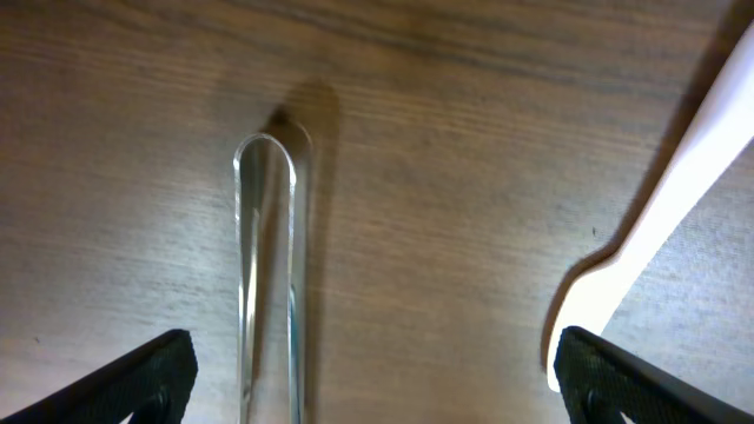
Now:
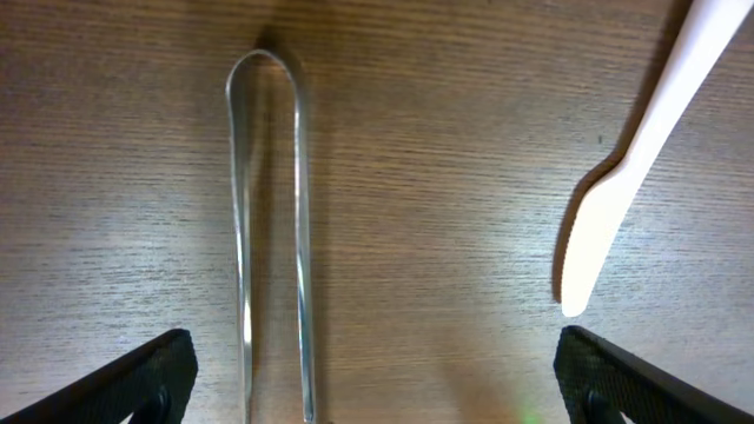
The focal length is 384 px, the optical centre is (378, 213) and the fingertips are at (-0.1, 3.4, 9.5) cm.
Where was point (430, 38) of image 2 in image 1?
[424, 126]
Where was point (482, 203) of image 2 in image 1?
[470, 273]
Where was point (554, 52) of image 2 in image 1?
[547, 149]
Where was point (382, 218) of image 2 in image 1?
[373, 272]
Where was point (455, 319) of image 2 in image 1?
[440, 371]
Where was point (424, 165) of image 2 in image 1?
[415, 233]
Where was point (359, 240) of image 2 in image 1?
[352, 288]
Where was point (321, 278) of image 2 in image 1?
[316, 314]
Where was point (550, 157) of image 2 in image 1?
[541, 240]
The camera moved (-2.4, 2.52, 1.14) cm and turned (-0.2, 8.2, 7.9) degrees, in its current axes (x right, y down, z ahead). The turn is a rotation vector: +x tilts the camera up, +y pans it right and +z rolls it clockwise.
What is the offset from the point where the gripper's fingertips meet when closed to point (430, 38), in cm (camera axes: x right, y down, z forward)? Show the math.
Same point in image 1: (424, 126)
Lens distortion: small
With the camera's turn undone = (424, 126) rotated by (0.2, -8.2, -7.9) degrees = (357, 123)
Shift in y = 123 - 38 = 85 px
Pixels from centre = 123 - 213 = -90 px
Depth = (focal length × move down - pixels from centre × move ahead) / shift = (384 × 2.52 - (-90) × 1.14) / 85 = (967.68 - (-102.6)) / 85 = 1070.28 / 85 = 12.6 cm
Right of the camera = (x - centre x) × depth / focal length = (430 - 378) × 12.6 / 384 = 1.7 cm
Down from the camera = (y - centre y) × depth / focal length = (38 - 213) × 12.6 / 384 = -5.7 cm
From the fingertips = (right, down, depth) - fingertips = (1.7, -5.7, 12.6) - (-0.1, 3.4, 9.5) = (1.8, -9.1, 3.1) cm
Is that point where the fingertips would close? no
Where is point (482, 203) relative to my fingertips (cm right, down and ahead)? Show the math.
Same point in image 1: (470, 273)
Lens distortion: small
With the camera's turn undone = (470, 273) rotated by (0.2, -8.2, -7.9) degrees = (421, 261)
Shift in x = 421 - 482 = -61 px
Pixels from centre = 421 - 378 = 43 px
Depth = (focal length × move right - pixels from centre × move ahead) / shift = (384 × (-2.4) - 43 × 1.14) / (-61) = (-921.6 - 49.02) / (-61) = -970.62 / (-61) = 15.9 cm
Right of the camera = (x - centre x) × depth / focal length = (482 - 378) × 15.9 / 384 = 4.3 cm
Down from the camera = (y - centre y) × depth / focal length = (203 - 213) × 15.9 / 384 = -0.4 cm
From the fingertips = (right, down, depth) - fingertips = (4.3, -0.4, 15.9) - (-0.1, 3.4, 9.5) = (4.4, -3.8, 6.4) cm
Is that point where the fingertips would close? no
